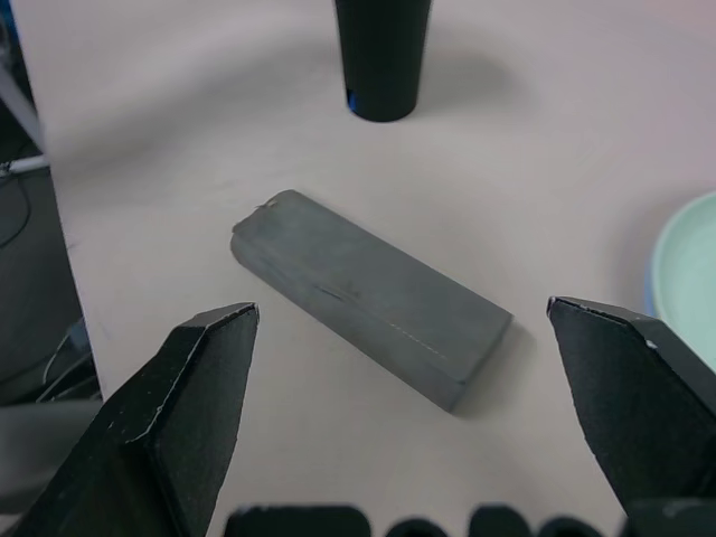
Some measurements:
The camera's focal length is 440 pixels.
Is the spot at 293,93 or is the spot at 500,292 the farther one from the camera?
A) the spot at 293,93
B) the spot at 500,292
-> A
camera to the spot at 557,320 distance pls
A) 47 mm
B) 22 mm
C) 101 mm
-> C
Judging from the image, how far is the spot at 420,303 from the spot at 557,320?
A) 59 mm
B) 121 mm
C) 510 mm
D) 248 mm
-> B
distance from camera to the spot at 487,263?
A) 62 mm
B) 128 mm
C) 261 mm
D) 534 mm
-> C
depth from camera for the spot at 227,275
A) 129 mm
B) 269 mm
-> B
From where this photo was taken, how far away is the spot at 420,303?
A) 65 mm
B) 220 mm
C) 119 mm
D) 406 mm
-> B
